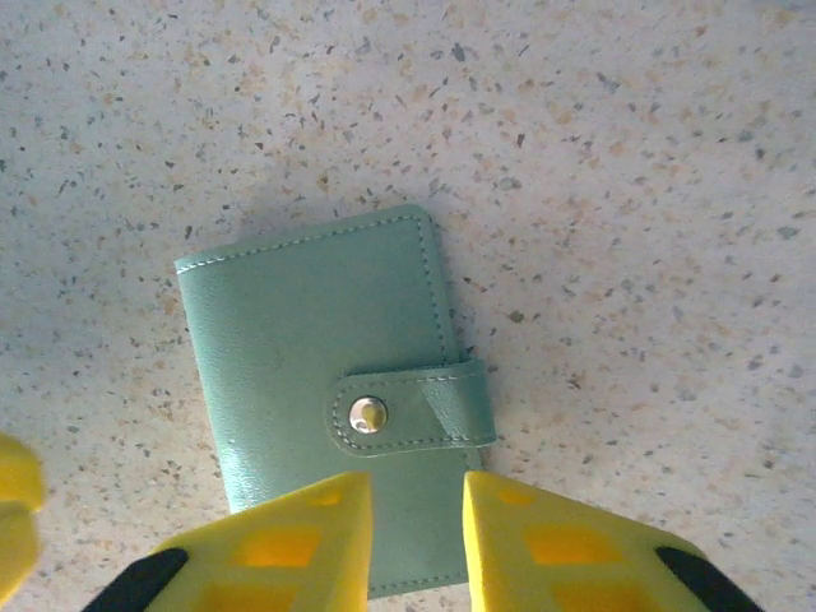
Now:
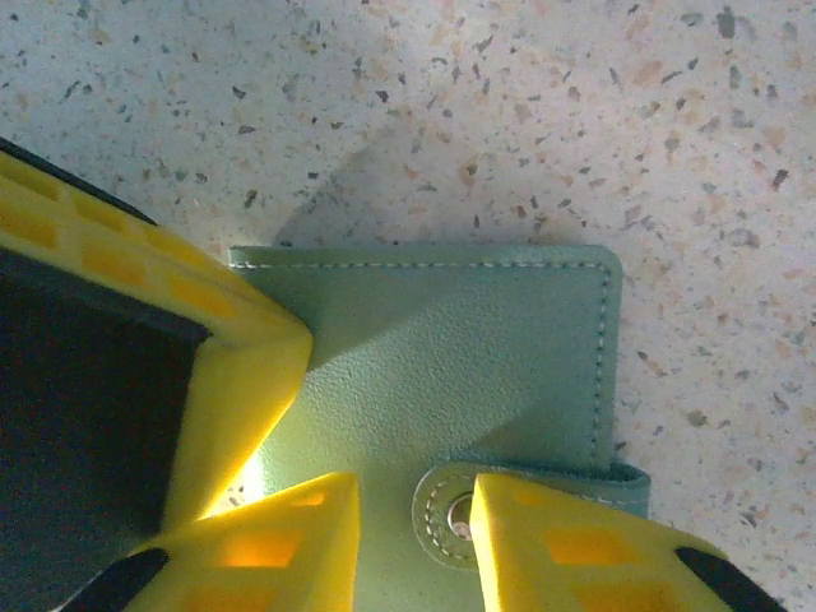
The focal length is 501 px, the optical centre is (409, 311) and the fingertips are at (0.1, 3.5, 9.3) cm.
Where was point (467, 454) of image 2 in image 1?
[354, 369]
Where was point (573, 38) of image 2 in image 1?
[368, 83]
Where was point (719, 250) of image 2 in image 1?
[496, 195]
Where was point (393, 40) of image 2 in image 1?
[259, 109]
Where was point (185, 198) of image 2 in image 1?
[146, 241]
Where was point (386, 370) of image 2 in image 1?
[288, 321]
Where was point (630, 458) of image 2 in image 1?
[479, 357]
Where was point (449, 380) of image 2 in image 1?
[329, 320]
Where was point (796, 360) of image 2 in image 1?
[568, 259]
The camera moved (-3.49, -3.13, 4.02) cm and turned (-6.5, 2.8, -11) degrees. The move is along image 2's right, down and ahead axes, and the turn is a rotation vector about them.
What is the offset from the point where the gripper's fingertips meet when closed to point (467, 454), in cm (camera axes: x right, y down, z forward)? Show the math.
Match in image 1: (354, 369)
Lens distortion: small
Without the rotation = (354, 369) rotated by (6.5, -2.8, 11) degrees = (325, 299)
Shift in y = 299 - 454 = -155 px
Pixels from centre = 299 - 311 = -12 px
Depth = (focal length · move down - pixels from centre · move ahead) / shift = (501 · (-3.13) - (-12) · 4.02) / (-155) = (-1568.13 - (-48.24)) / (-155) = -1519.89 / (-155) = 9.8 cm
Right of the camera = (x - centre x) · depth / focal length = (467 - 409) · 9.8 / 501 = 1.1 cm
Down from the camera = (y - centre y) · depth / focal length = (454 - 311) · 9.8 / 501 = 2.8 cm
From the fingertips = (right, down, depth) - fingertips = (1.1, 2.8, 9.8) - (0.1, 3.5, 9.3) = (1.0, -0.7, 0.5) cm
Between the fingers? maybe
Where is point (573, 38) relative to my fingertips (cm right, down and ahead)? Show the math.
Match in image 1: (368, 83)
Lens distortion: small
Without the rotation = (368, 83) rotated by (6.5, -2.8, 11) degrees = (393, 3)
Shift in x = 393 - 573 = -180 px
Pixels from centre = 393 - 409 = -16 px
Depth = (focal length · move right - pixels from centre · move ahead) / shift = (501 · (-3.49) - (-16) · 4.02) / (-180) = (-1748.49 - (-64.32)) / (-180) = -1684.17 / (-180) = 9.4 cm
Right of the camera = (x - centre x) · depth / focal length = (573 - 409) · 9.4 / 501 = 3.1 cm
Down from the camera = (y - centre y) · depth / focal length = (38 - 311) · 9.4 / 501 = -5.1 cm
From the fingertips = (right, down, depth) - fingertips = (3.1, -5.1, 9.4) - (0.1, 3.5, 9.3) = (3.0, -8.6, 0.1) cm
Between the fingers? no
